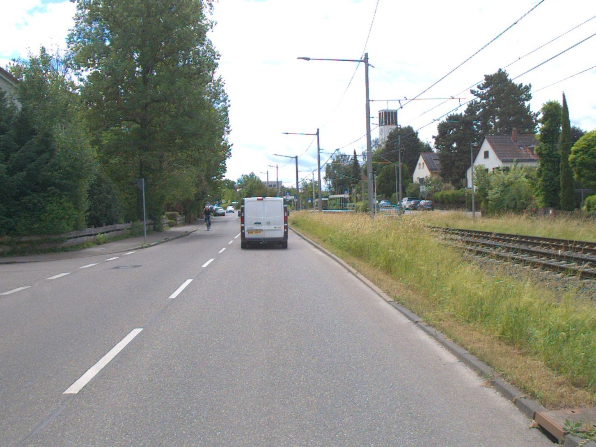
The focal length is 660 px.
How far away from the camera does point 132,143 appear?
133 ft

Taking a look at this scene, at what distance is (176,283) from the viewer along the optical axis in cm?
1352

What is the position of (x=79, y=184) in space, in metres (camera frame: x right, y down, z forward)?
(-9.31, -1.57, 27.96)

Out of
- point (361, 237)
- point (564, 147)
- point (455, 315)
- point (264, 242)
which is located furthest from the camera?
point (564, 147)

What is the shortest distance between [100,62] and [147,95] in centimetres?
700

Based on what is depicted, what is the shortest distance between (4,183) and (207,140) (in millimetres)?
16820

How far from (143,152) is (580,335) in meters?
36.7

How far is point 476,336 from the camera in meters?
7.57

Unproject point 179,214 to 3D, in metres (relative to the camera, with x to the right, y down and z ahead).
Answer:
(-10.93, -0.75, 60.75)

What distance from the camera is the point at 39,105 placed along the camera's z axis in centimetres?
2736

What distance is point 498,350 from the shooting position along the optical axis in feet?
22.3

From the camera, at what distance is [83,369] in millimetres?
6273

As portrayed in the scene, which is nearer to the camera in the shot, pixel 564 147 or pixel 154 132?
pixel 154 132

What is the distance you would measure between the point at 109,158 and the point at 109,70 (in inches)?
217

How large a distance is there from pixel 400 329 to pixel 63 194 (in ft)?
69.9

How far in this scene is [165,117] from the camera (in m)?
39.6

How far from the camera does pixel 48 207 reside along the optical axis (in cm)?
2605

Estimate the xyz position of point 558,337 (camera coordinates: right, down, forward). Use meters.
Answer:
(2.50, 1.04, 6.44)

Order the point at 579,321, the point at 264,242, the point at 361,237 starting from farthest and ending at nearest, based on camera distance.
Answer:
the point at 264,242, the point at 361,237, the point at 579,321

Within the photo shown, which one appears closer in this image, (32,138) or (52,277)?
(52,277)

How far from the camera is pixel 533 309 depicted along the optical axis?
829 cm

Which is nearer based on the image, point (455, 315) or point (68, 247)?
point (455, 315)

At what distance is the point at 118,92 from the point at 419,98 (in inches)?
713
